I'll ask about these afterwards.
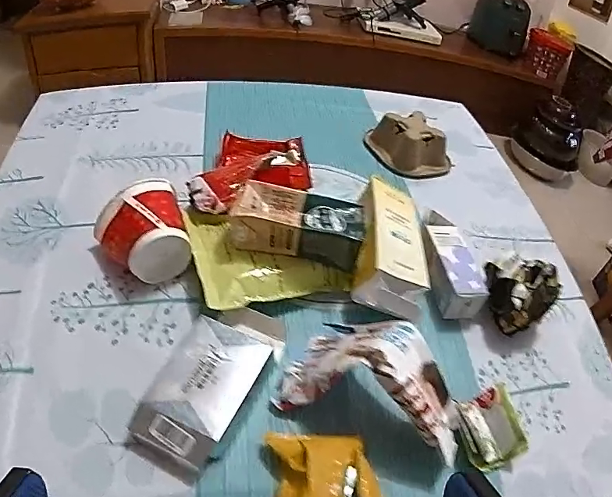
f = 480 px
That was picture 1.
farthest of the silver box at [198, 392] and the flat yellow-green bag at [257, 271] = the flat yellow-green bag
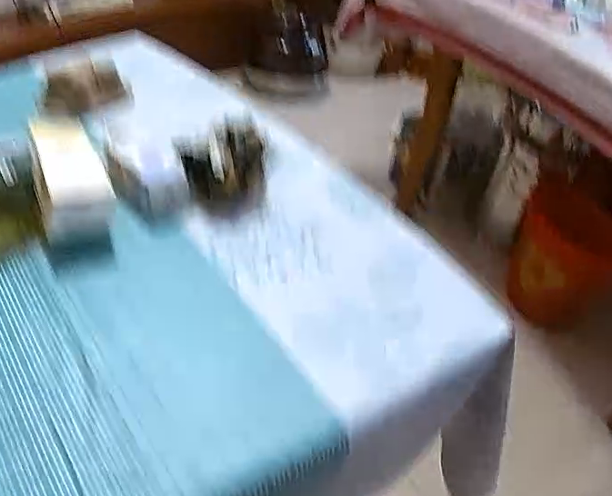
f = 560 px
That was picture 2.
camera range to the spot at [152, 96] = 61.9 cm
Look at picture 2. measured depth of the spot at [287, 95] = 213.8 cm
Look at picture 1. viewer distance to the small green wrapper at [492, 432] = 32.9 cm
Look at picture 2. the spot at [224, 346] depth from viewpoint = 35.5 cm
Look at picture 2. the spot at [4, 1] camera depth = 182.0 cm
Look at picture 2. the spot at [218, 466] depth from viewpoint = 28.9 cm
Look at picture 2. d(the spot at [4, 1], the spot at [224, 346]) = 209.1 cm
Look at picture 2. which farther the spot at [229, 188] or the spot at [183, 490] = the spot at [229, 188]
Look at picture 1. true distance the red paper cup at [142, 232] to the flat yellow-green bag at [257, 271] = 9.6 cm
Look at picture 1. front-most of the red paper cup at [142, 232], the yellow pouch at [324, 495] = the yellow pouch
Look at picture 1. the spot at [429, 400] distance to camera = 29.7 cm
